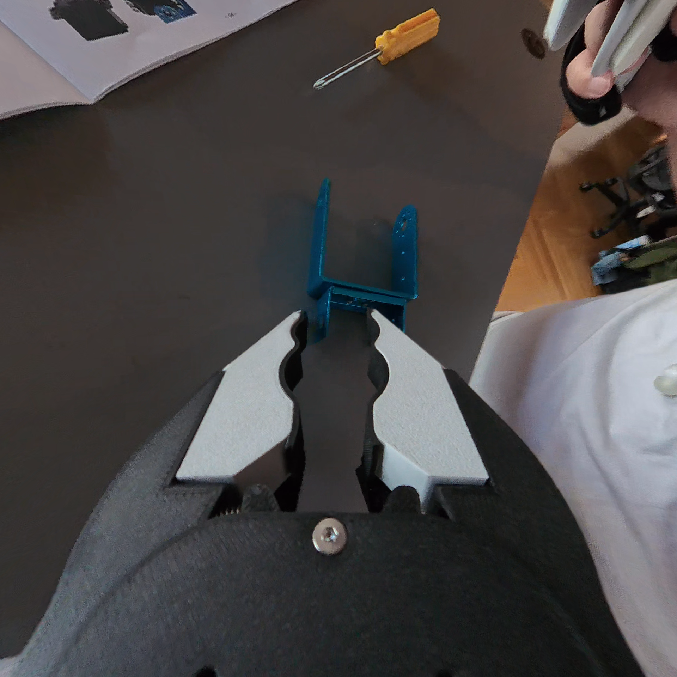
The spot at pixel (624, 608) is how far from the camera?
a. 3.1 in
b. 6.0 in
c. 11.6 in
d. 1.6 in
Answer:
b
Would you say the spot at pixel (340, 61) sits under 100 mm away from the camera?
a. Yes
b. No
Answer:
b
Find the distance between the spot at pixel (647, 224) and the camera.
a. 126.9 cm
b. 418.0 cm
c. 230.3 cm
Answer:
c
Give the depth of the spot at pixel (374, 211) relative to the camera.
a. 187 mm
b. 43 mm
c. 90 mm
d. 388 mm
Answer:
a
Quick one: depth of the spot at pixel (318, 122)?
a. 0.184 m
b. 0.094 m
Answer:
a
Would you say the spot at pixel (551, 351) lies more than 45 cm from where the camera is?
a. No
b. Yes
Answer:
a
